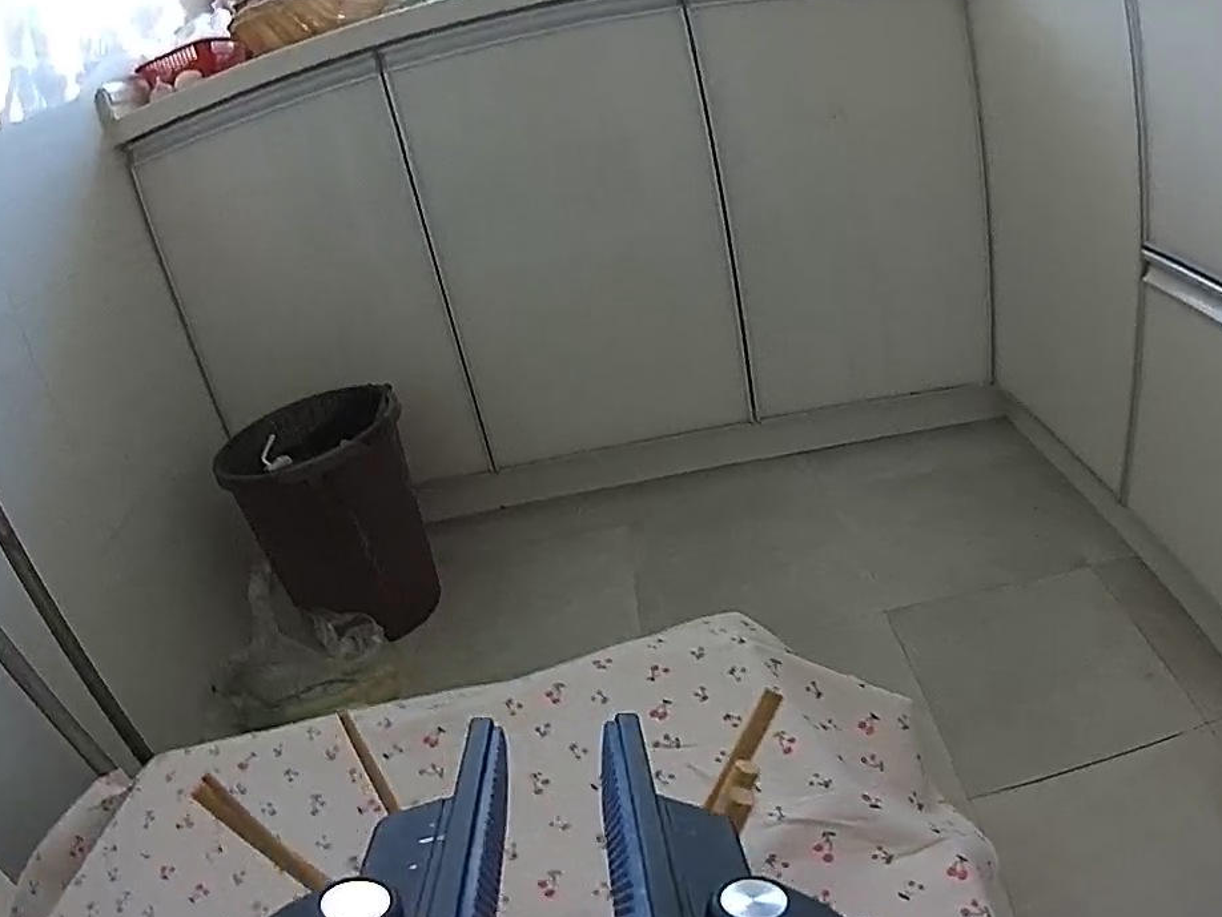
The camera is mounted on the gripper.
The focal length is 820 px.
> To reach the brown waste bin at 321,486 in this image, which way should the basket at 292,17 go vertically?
down
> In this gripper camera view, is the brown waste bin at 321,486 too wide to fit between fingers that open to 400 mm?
no
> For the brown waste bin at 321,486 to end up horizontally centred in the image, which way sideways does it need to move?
right
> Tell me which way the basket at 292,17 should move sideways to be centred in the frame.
right
